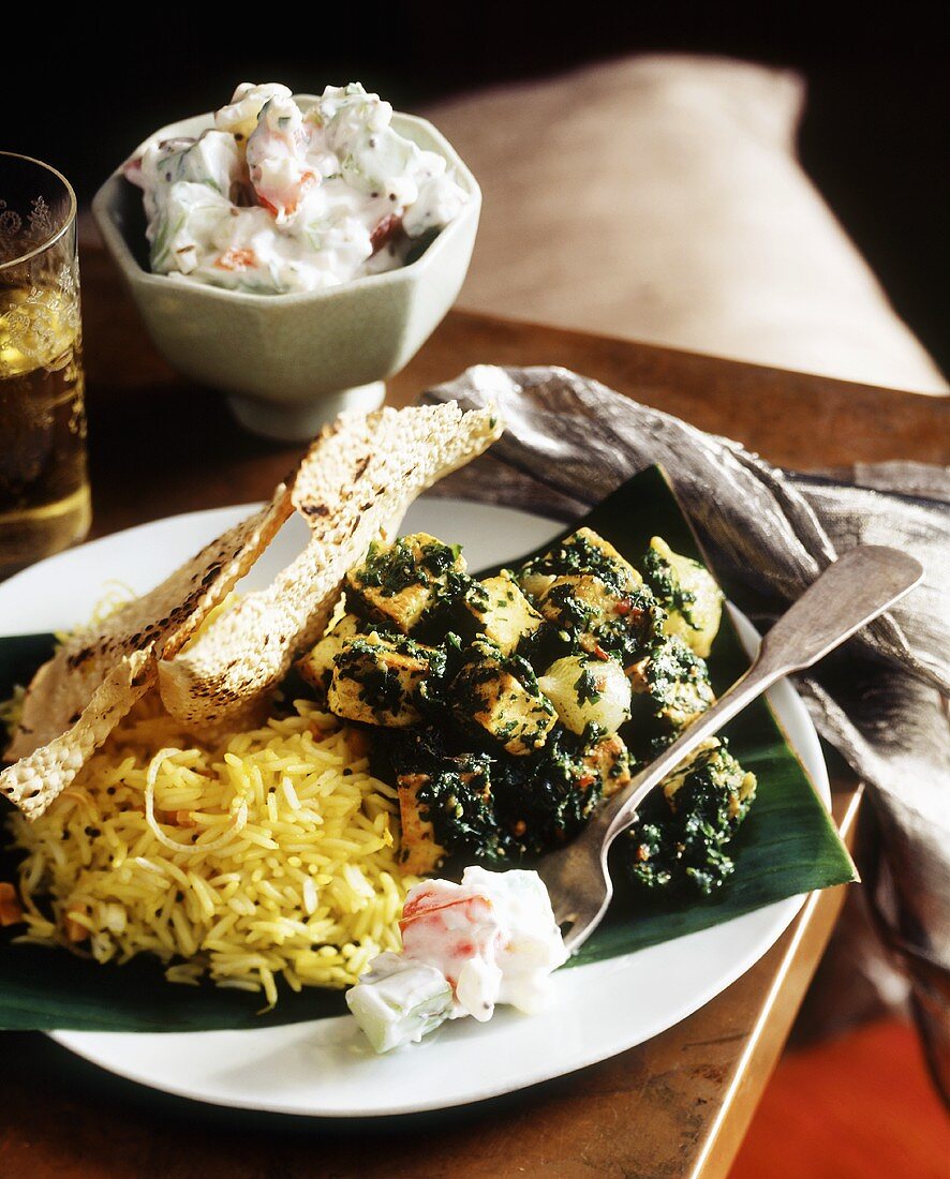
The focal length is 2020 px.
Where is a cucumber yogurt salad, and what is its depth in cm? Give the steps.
Pixel: (291, 193)
Edges: (147, 205), (454, 179)
Apparent size = √((454 − 147)² + (205 − 179)²) = 308 px
Actual size ≈ 10.1 cm
Distance from the camera = focal length × actual size / apparent size = 2020 × 10.1 / 308 = 66.2 cm
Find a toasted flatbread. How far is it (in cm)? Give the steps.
Pixel: (340, 539)
Edges: (184, 720), (448, 402)
Apparent size = √((448 − 184)² + (720 − 402)²) = 413 px
Actual size ≈ 11.9 cm
Distance from the camera = focal length × actual size / apparent size = 2020 × 11.9 / 413 = 58.2 cm
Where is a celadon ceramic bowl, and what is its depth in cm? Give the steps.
Pixel: (301, 329)
Edges: (138, 308), (454, 301)
Apparent size = √((454 − 138)² + (308 − 301)²) = 316 px
Actual size ≈ 10.7 cm
Distance from the camera = focal length × actual size / apparent size = 2020 × 10.7 / 316 = 68.4 cm
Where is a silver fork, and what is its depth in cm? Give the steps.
Pixel: (772, 661)
Edges: (552, 906), (892, 549)
Apparent size = √((892 − 552)² + (906 − 549)²) = 493 px
Actual size ≈ 15.0 cm
Distance from the camera = focal length × actual size / apparent size = 2020 × 15.0 / 493 = 61.5 cm
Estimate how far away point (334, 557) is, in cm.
58.2
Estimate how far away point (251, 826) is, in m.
0.560
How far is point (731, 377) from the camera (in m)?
0.790
